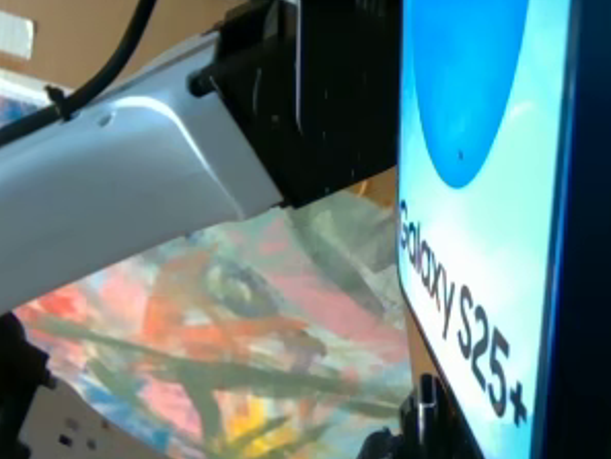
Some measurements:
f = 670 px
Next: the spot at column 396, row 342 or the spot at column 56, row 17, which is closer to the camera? the spot at column 56, row 17
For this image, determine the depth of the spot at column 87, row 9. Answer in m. around 0.80m
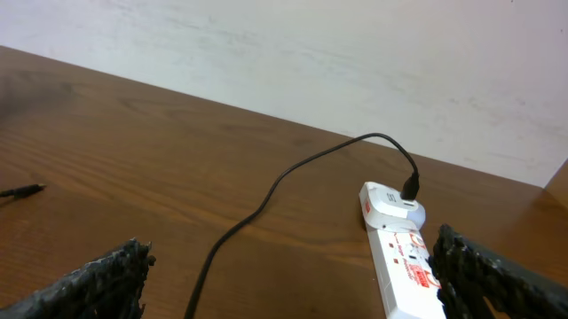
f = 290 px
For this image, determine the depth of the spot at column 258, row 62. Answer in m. around 0.57m
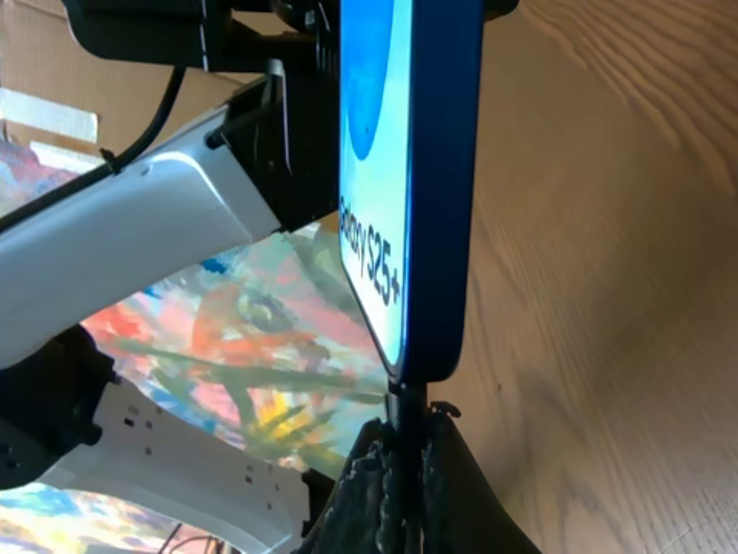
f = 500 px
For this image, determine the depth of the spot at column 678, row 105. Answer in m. around 0.34m
